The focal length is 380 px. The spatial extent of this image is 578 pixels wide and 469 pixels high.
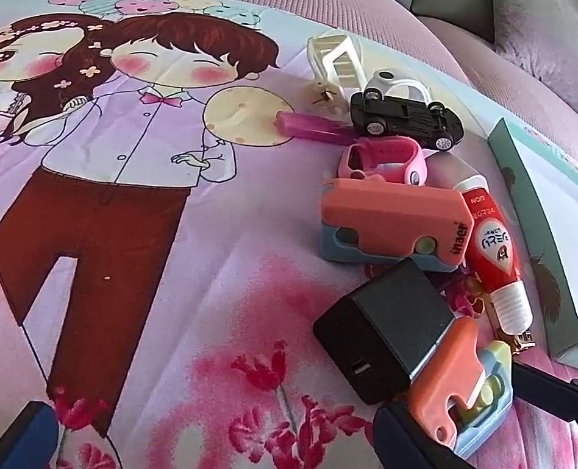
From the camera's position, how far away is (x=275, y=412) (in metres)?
0.126

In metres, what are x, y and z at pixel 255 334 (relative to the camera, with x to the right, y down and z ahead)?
(-0.013, 0.039, 0.143)

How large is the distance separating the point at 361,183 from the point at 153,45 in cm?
20.0

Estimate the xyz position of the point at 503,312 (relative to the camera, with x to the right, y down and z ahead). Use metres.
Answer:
(0.111, 0.033, 0.165)

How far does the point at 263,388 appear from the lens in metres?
0.130

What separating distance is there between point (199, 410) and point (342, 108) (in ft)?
0.671

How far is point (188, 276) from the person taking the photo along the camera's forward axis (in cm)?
14.8

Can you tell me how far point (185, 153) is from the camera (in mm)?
192

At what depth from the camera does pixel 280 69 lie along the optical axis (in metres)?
0.277

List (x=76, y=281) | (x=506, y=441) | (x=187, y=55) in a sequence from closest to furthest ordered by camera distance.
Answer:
1. (x=76, y=281)
2. (x=506, y=441)
3. (x=187, y=55)

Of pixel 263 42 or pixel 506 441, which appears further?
pixel 263 42

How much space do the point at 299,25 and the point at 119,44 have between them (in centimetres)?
20.2

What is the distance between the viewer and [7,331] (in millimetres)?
107

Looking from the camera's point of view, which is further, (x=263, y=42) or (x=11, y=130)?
(x=263, y=42)

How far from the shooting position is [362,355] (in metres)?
0.135

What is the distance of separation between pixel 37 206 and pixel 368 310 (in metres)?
0.149

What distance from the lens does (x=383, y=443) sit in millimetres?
97

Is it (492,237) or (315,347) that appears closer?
(315,347)

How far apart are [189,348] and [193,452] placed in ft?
0.128

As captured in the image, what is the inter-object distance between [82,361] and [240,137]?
151 mm

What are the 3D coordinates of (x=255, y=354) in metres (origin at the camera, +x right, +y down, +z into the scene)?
(-0.012, 0.046, 0.138)

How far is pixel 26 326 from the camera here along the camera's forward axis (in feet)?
0.365

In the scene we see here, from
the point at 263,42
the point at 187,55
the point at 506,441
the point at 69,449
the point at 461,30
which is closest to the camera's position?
the point at 69,449
